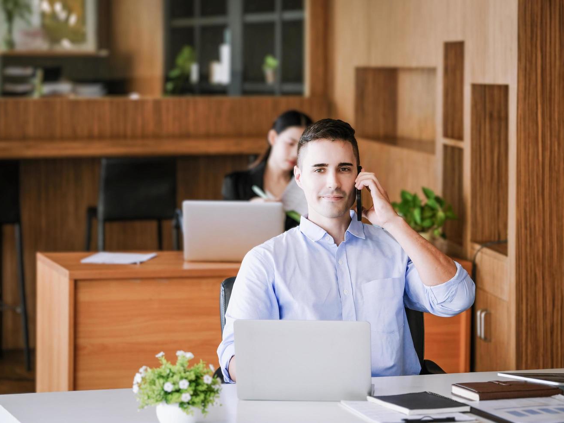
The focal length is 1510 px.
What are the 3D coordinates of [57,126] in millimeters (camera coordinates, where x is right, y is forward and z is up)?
(-1293, 8686, 489)

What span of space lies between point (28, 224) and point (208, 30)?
5.70ft

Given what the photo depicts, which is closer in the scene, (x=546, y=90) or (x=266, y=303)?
(x=266, y=303)

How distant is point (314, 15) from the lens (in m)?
9.52

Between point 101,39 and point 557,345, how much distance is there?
4363 millimetres

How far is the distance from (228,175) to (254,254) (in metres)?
3.40

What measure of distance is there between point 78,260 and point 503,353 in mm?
1726

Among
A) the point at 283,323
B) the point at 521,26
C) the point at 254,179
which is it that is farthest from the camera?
the point at 254,179

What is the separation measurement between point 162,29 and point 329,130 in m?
5.68

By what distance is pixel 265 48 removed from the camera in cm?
957

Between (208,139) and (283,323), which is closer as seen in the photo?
(283,323)

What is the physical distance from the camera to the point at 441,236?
6.51 m

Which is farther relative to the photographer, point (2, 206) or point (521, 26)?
point (2, 206)

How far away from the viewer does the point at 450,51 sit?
22.0 ft

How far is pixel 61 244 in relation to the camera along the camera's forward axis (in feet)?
29.2

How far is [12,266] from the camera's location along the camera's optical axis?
8678 millimetres

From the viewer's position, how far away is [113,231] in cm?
916

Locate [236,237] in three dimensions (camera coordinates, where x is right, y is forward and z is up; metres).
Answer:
(-0.18, 5.91, -0.10)

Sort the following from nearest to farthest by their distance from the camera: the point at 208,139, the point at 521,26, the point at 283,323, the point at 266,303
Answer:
the point at 283,323
the point at 266,303
the point at 521,26
the point at 208,139

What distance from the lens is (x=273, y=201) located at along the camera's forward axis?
6595 mm

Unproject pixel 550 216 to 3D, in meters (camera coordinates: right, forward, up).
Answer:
(0.98, 5.52, -0.02)

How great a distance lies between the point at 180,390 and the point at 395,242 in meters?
1.22

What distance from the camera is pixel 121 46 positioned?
9179 mm
